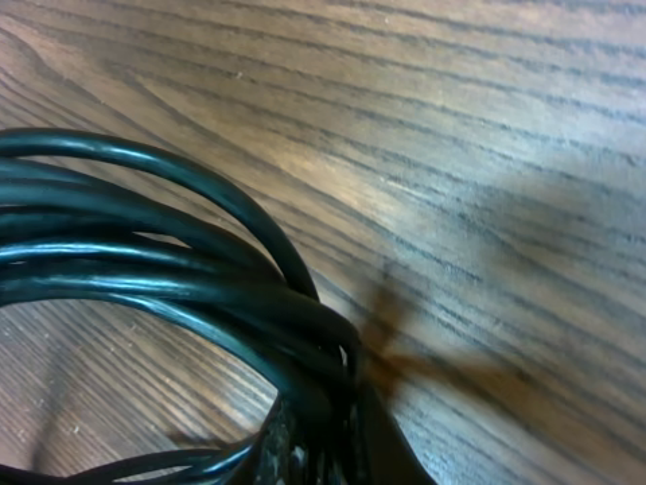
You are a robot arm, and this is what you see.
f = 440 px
viewer distance to the point at <543, 209>: 105 millimetres
dist the point at <111, 42> to the point at <389, 92>: 114 millimetres
the point at <533, 228> depth from viewpoint: 106 millimetres
estimated depth of the point at <389, 92>: 122 millimetres
farther from lens, the point at <111, 42> or the point at <460, 276>: The point at <111, 42>
the point at <596, 81> range from camera: 100 millimetres
the point at <193, 458> distance from lens: 146 millimetres
